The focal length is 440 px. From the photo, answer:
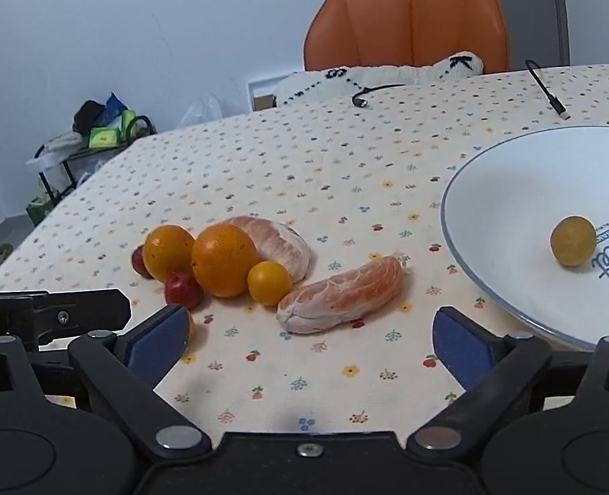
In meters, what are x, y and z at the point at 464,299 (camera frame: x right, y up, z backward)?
(0.083, -0.028, -0.219)

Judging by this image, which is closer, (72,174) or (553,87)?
(553,87)

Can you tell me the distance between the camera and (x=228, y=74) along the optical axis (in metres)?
1.766

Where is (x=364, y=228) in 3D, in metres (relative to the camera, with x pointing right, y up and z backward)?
(0.040, 0.012, -0.296)

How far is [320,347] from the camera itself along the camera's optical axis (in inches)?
8.60

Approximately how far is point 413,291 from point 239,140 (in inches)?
13.44

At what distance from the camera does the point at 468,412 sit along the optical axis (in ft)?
0.213

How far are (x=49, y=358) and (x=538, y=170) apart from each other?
0.929 feet

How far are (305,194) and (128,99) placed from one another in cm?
185.0

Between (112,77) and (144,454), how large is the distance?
7.011ft

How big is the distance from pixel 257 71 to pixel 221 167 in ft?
4.762

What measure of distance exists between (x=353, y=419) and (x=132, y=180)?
16.08 inches

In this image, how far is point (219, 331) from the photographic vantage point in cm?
24.6

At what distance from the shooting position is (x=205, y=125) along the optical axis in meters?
0.609

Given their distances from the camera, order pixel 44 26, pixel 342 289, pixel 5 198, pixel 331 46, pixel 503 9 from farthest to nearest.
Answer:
pixel 5 198, pixel 44 26, pixel 503 9, pixel 331 46, pixel 342 289

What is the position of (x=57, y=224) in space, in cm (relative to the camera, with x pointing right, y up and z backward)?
(-27.3, 2.0, -43.5)

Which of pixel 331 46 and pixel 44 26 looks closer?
pixel 331 46

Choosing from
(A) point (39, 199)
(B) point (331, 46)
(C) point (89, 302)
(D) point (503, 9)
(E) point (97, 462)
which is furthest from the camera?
(A) point (39, 199)

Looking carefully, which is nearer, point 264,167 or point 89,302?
point 89,302

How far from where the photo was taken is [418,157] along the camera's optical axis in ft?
1.157

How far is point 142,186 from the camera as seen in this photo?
0.464 meters

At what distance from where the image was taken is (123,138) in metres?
1.773

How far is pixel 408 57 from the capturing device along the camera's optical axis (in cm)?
91.4
